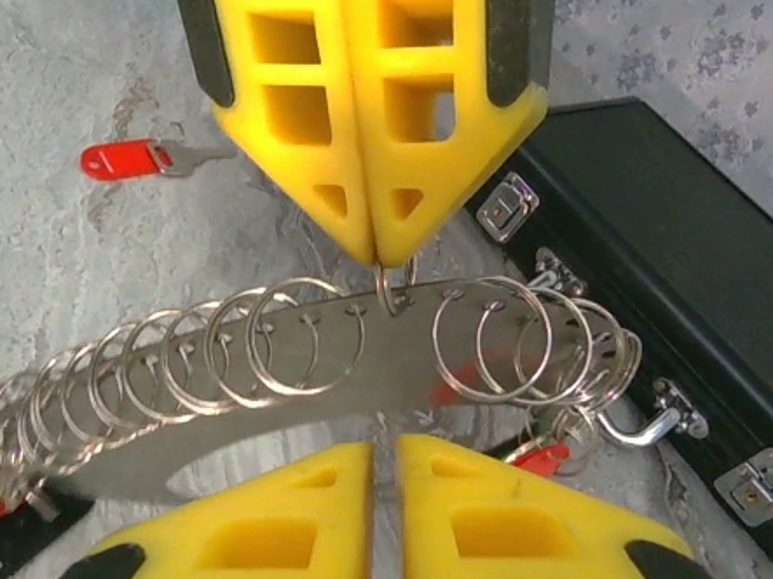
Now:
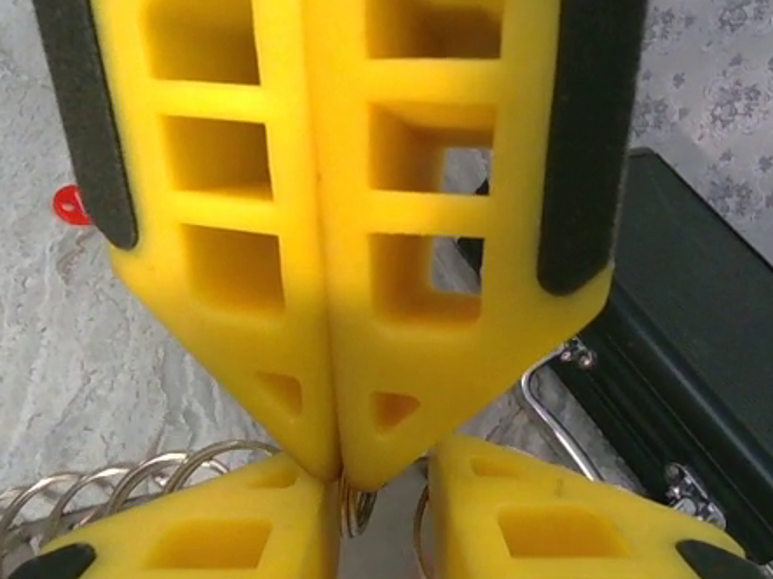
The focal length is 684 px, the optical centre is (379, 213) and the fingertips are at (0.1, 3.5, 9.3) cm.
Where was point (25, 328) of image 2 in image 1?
[65, 270]
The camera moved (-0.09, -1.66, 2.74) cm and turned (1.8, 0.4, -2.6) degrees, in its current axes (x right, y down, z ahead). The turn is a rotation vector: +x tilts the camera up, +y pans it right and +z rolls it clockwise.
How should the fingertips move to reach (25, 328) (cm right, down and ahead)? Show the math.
Same point in image 1: (65, 270)
Lens distortion: small
With the camera's turn undone = (65, 270) rotated by (-1.8, -0.4, 2.6) degrees = (56, 277)
Shift in y = 277 - 328 = -51 px
Pixels from centre = 277 - 213 = 64 px
Depth = (focal length * move down - pixels from centre * move ahead) / shift = (684 * (-1.66) - 64 * 2.74) / (-51) = (-1135.44 - 175.36) / (-51) = -1310.8 / (-51) = 25.7 cm
Right of the camera = (x - centre x) * depth / focal length = (25 - 379) * 25.7 / 684 = -13.3 cm
Down from the camera = (y - centre y) * depth / focal length = (328 - 213) * 25.7 / 684 = 4.3 cm
Offset = (right, down, depth) - fingertips = (-13.3, 4.3, 25.7) - (0.1, 3.5, 9.3) = (-13.4, 0.8, 16.4) cm
Between the fingers? no
